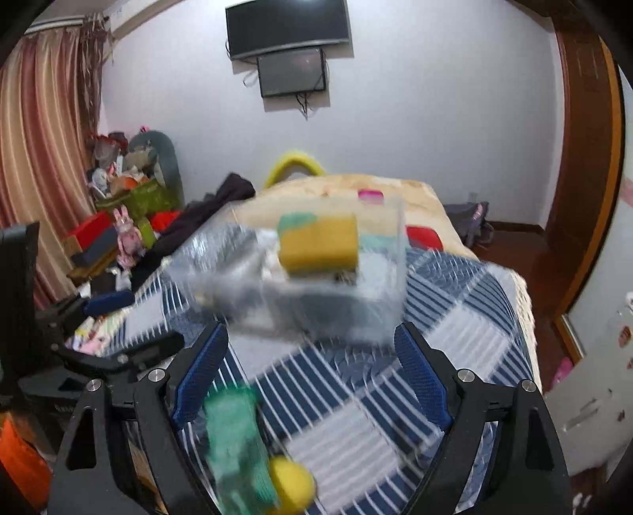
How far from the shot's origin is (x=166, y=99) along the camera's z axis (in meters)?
1.244

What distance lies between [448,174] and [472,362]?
1609 mm

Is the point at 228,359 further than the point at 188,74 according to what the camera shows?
No

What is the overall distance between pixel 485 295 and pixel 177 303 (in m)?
0.387

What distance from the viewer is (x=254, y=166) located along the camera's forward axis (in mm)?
1539

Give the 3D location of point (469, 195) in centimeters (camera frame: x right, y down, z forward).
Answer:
(115.3, -48.4, 143.9)

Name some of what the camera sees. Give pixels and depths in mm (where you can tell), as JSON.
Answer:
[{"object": "yellow sponge", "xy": [318, 247], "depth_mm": 195}, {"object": "green cloth", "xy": [237, 440], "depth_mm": 131}, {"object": "yellow ball", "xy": [290, 485]}, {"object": "clear plastic bin", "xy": [379, 300]}]

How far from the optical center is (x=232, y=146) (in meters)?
1.462

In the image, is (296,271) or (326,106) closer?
(296,271)

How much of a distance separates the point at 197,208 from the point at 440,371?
3.274ft

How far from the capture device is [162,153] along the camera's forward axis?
137.7 centimetres

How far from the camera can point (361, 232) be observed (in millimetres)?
316

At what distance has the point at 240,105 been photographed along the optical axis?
1.290m

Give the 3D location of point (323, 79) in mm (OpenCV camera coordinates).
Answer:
(76, -1040, 1103)

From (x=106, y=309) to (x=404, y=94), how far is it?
161.6 cm

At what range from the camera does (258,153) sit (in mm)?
1483

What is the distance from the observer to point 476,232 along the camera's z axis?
129.8 centimetres

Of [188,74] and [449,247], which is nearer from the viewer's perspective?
[449,247]
